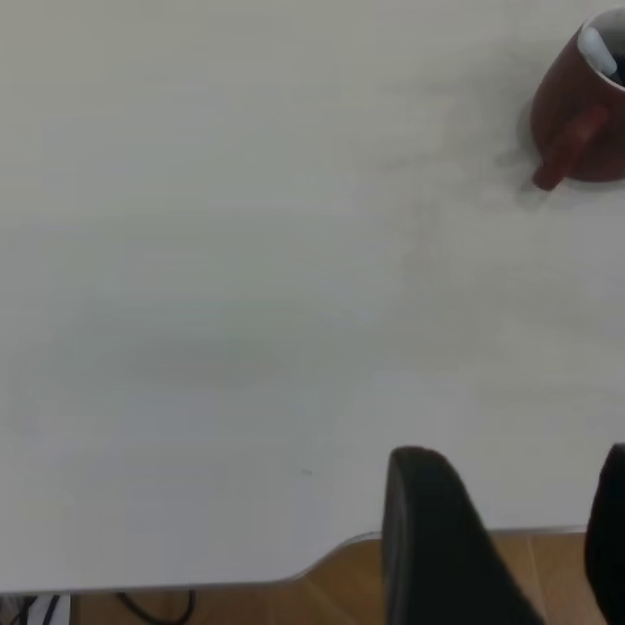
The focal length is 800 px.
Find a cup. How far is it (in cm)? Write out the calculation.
Position in the image: (578, 117)
Edge pixels: (577, 31), (577, 180)
Apparent span = 180 - 31 = 149 px
True span: about 10.3 cm
Depth = focal length * true span / apparent span = 800 * 10.3 / 149 = 55.3 cm
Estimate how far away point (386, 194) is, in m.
0.57
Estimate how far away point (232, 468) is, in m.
0.48
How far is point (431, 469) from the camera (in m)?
0.12
